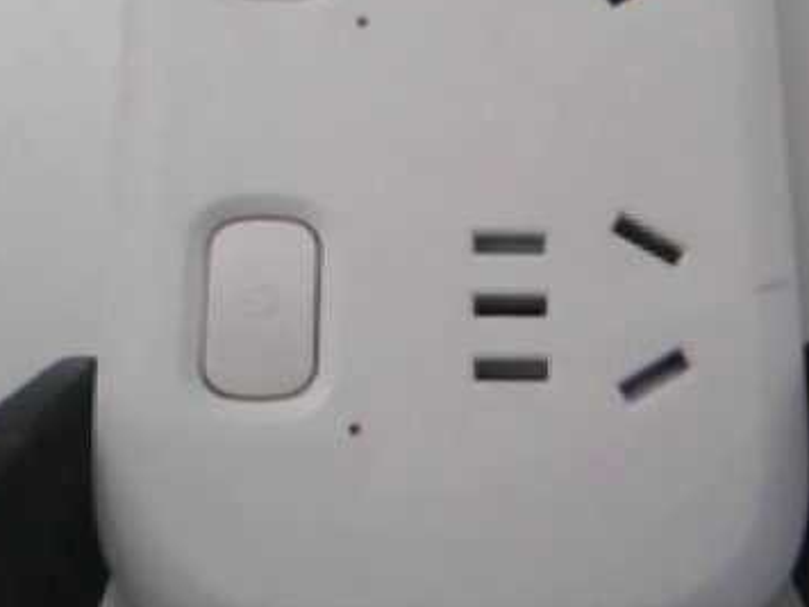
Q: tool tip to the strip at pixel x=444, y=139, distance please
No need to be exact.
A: 4 cm
